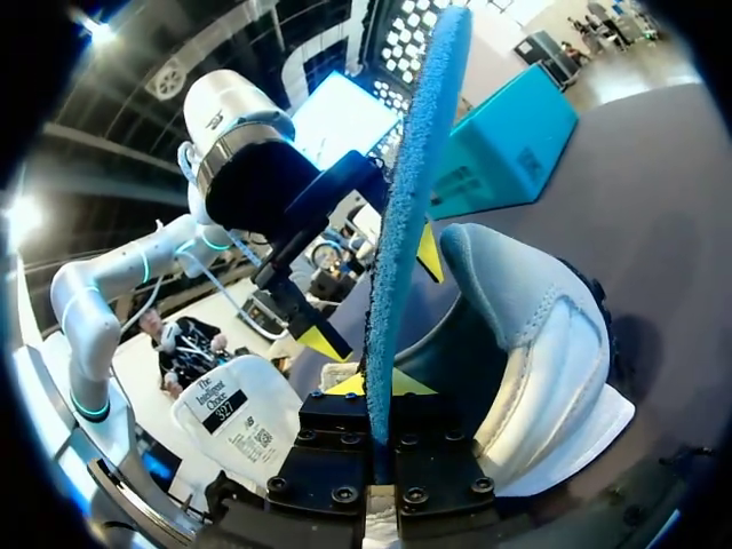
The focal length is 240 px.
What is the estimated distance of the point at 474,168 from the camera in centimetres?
31.1

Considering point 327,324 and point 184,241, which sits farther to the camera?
point 184,241

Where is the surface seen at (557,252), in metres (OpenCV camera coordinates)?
(0.169, -0.028, 0.187)

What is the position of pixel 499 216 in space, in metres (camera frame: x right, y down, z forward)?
(0.180, -0.100, 0.331)

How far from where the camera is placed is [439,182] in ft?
1.370

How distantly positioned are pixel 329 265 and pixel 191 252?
2.689m

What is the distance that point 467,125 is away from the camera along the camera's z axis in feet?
0.795

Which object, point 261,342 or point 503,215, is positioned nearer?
point 503,215

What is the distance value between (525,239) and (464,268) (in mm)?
213

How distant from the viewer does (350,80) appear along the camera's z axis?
47.22 inches

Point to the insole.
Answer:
(412, 172)

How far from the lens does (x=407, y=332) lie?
336 millimetres

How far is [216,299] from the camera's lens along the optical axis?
448.0 cm

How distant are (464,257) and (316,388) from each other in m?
0.458

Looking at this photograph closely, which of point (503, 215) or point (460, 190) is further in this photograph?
point (460, 190)

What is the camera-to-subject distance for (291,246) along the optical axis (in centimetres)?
17.4

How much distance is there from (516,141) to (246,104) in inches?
12.72

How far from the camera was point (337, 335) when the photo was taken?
172mm
